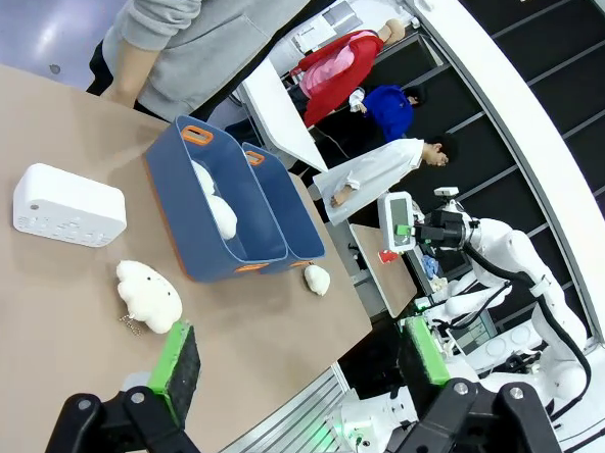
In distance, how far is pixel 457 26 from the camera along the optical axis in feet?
12.570

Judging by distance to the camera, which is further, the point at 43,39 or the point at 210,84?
the point at 43,39

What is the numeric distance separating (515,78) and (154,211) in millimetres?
4458

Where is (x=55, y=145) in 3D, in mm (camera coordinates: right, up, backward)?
(-341, 114, -425)

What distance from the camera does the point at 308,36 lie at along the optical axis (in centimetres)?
301.7

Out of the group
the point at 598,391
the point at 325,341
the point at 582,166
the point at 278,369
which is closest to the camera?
the point at 278,369

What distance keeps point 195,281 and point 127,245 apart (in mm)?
128

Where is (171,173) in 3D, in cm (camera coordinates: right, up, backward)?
(-20.8, 8.4, -55.8)

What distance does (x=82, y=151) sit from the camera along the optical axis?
0.469m

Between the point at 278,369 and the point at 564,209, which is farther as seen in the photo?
the point at 564,209

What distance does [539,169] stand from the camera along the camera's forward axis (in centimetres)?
361.2

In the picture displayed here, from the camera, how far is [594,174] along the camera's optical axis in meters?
3.300

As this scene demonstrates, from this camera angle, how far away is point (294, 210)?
2.958ft

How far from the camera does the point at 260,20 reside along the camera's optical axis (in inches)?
25.85

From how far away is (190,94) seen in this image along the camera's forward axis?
760 millimetres

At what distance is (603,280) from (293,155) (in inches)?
156.38

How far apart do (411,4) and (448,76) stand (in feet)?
3.259

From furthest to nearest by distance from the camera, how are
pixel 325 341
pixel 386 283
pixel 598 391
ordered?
pixel 598 391, pixel 386 283, pixel 325 341

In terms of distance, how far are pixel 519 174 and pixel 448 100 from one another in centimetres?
124.4

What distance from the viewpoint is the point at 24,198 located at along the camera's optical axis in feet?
0.985

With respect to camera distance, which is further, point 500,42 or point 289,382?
point 500,42

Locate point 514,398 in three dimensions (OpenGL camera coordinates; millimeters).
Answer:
(66, -53, -93)

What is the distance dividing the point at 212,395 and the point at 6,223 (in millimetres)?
346
